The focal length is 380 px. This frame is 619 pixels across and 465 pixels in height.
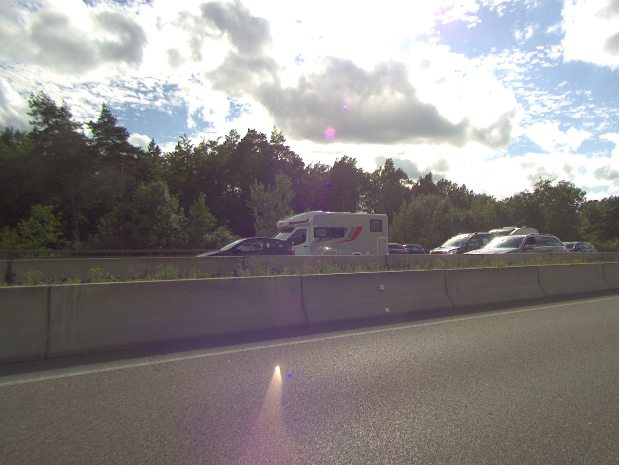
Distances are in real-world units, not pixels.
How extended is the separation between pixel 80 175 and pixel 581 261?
45.3 meters

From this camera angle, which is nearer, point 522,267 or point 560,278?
point 522,267

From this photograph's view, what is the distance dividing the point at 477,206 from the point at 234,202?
3710 cm

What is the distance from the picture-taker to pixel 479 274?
8805mm

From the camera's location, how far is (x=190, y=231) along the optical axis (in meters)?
34.4

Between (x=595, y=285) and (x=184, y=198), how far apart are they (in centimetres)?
5069

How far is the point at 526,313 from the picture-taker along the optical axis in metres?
7.42

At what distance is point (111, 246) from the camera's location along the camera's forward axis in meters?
29.4

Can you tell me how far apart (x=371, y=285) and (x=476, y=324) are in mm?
1900

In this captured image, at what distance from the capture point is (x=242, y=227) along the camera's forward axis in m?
58.3

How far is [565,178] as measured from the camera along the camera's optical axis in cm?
6765

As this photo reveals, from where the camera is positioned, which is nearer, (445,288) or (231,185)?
(445,288)

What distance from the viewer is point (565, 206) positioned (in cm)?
6711

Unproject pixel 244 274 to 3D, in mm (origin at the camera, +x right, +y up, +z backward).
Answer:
(-1069, -661, -6295)

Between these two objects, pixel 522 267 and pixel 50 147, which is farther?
pixel 50 147

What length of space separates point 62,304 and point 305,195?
59.4 metres

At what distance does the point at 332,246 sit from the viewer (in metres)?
18.9

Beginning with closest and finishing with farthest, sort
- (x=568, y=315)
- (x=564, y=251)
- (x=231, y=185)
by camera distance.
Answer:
(x=568, y=315) → (x=564, y=251) → (x=231, y=185)

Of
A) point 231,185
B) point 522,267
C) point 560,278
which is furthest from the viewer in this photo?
point 231,185

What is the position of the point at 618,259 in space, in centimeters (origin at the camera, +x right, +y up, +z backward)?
(1009, -84, -1241)

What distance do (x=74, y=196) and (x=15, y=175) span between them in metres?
6.59

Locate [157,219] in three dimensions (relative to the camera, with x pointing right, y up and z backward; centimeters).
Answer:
(-1292, 105, -3282)

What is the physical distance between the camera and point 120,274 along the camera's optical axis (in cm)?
622
